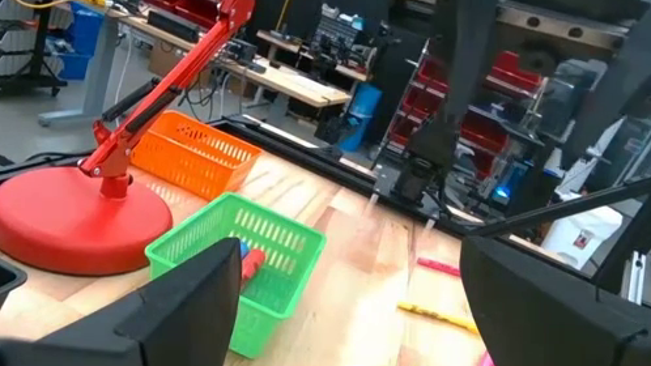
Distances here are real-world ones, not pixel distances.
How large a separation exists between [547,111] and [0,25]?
474.2cm

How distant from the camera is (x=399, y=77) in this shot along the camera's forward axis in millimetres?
4957

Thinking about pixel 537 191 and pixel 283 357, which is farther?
pixel 537 191

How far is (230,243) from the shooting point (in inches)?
3.87

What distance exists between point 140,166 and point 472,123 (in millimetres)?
4689

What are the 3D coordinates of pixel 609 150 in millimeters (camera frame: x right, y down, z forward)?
(2799, -315, 4190)

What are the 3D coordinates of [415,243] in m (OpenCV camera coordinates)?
(0.139, 0.095, 0.661)

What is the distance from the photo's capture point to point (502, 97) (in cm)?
468.4

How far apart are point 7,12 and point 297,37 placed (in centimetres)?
326.5

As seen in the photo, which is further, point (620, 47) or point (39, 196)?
point (39, 196)

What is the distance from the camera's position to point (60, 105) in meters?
2.93

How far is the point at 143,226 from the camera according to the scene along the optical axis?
38.1cm

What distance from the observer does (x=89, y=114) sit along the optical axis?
283.3 cm

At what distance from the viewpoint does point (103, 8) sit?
2171 millimetres

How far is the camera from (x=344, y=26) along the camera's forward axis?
5.19 metres

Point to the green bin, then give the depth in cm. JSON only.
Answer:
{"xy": [276, 297], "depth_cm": 40.0}

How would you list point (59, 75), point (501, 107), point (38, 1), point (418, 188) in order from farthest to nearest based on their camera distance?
point (501, 107), point (59, 75), point (38, 1), point (418, 188)

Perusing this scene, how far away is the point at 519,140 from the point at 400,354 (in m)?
4.36
